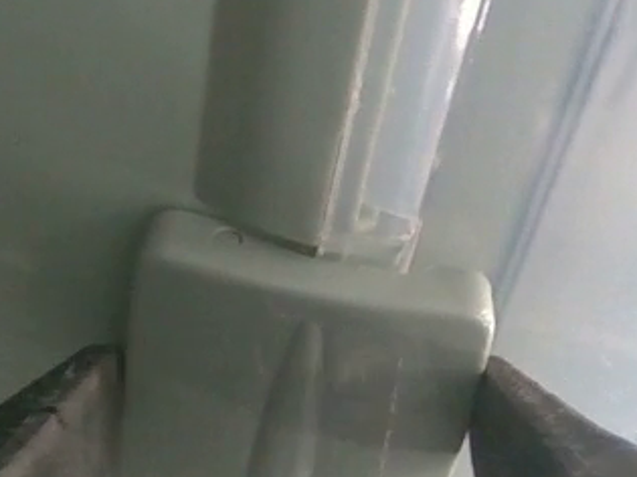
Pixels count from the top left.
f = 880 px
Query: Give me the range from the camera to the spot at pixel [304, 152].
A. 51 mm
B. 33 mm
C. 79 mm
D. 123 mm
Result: D.
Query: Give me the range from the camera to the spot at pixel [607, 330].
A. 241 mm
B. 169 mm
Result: B.
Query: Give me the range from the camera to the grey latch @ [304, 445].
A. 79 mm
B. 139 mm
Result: B.
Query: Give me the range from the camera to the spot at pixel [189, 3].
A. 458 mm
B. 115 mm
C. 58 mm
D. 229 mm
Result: B.
